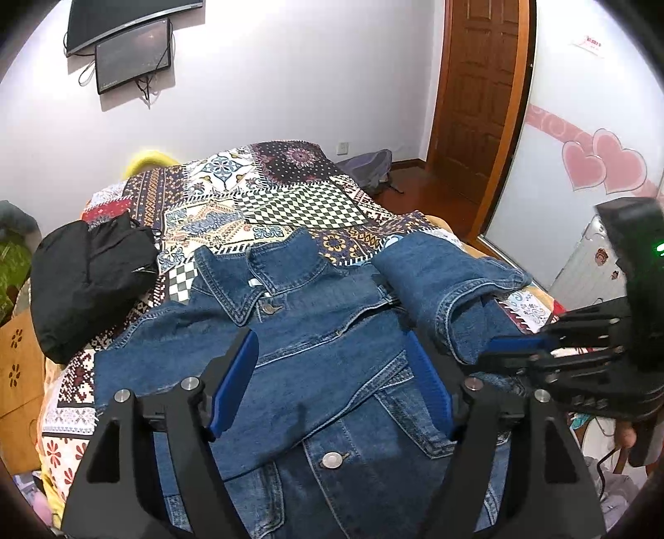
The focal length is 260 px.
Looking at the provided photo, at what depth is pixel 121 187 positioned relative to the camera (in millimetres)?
463

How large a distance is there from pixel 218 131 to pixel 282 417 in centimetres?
137.1

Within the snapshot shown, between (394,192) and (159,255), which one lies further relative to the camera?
(394,192)

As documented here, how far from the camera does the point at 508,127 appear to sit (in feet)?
2.521

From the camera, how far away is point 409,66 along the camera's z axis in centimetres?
137.8

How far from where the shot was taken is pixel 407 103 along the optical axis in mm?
1604

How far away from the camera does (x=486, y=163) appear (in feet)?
4.875

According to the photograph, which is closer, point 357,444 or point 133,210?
point 357,444

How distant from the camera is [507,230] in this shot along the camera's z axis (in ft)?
3.399

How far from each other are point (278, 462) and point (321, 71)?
164.0 cm

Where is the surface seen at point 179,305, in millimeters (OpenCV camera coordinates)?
(-185, 46, 266)

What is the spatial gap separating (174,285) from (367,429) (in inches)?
11.65

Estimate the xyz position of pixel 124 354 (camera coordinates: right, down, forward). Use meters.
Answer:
(-0.252, 0.104, 0.217)

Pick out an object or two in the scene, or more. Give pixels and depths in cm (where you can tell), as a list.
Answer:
- black bag (87, 277)
- patchwork quilt (291, 207): 51.8 cm
- blue denim jacket (316, 344): 26.4 cm
- door (482, 95): 124.8 cm

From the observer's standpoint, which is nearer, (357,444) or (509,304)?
(357,444)

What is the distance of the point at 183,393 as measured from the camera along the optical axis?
6.6 centimetres

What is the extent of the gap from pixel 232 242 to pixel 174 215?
217mm

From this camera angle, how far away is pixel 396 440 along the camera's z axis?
163 millimetres
